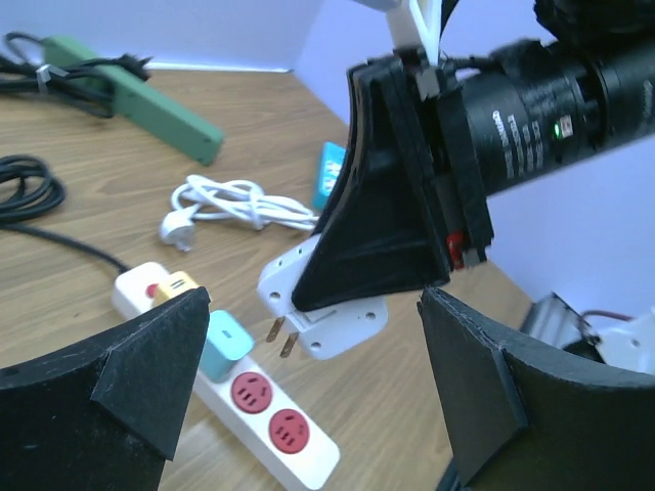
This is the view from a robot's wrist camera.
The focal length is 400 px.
(1) Depth estimate for the strip at column 261, row 430, please. (in centimeters) Return JSON.
Solution: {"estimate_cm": 32.5}
(2) Estimate depth: the spot at pixel column 88, row 158. (in centimeters) Return JSON.
Solution: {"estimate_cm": 46.1}
(3) What's the distance to the adapter at column 333, row 317 from the camera position in centimeters? Return JSON.
Solution: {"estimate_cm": 22.1}
(4) Tell me which of the spot at pixel column 96, row 44 and the spot at pixel column 294, row 330 is more distant from the lens. Return JSON.
Solution: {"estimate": "spot at pixel column 96, row 44"}
(5) Along the viewing direction, how far away is the spot at pixel column 147, row 131 in centimeters? Return JSON.
Solution: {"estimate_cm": 53.8}
